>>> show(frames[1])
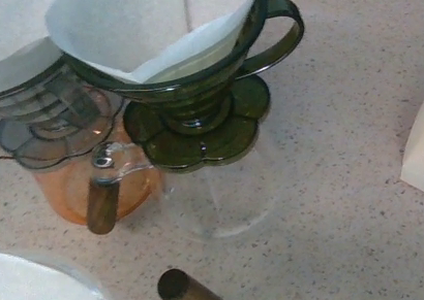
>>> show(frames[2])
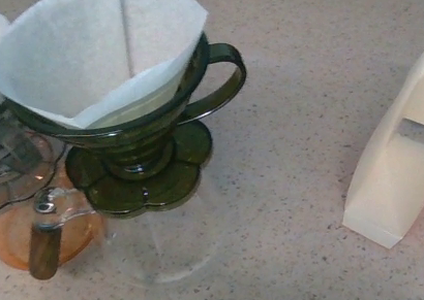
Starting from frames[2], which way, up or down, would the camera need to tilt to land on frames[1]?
down
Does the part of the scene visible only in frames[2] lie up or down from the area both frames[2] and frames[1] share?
up
